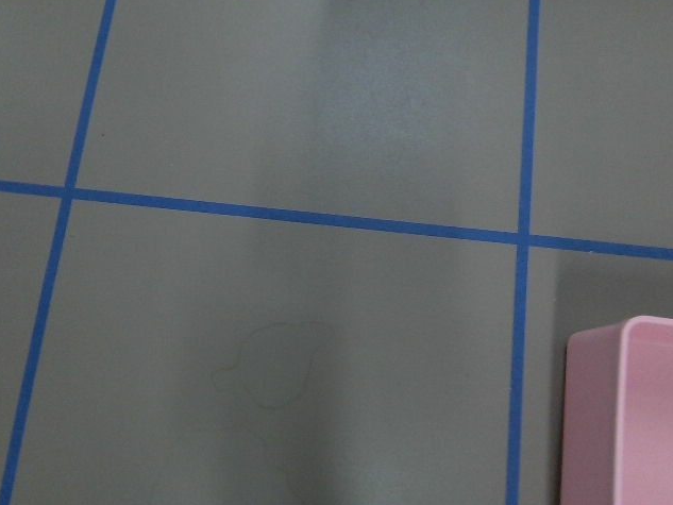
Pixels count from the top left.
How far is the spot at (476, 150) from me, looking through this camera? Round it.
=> 43 cm
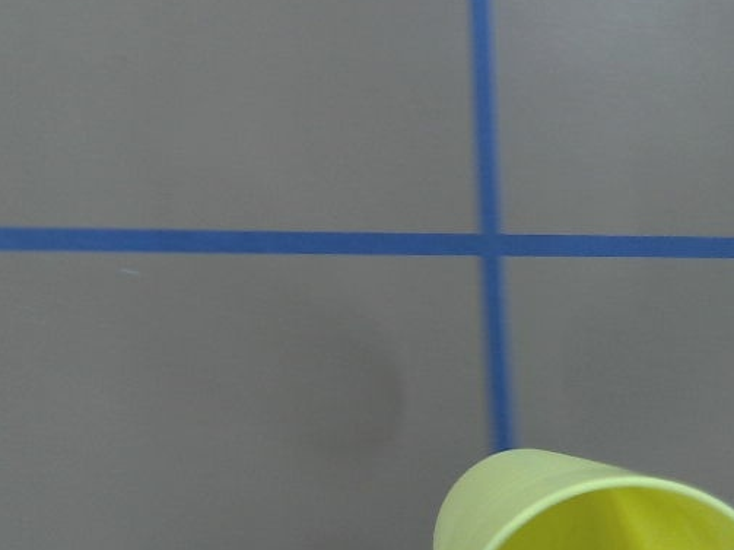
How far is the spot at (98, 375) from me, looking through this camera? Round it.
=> 30 cm
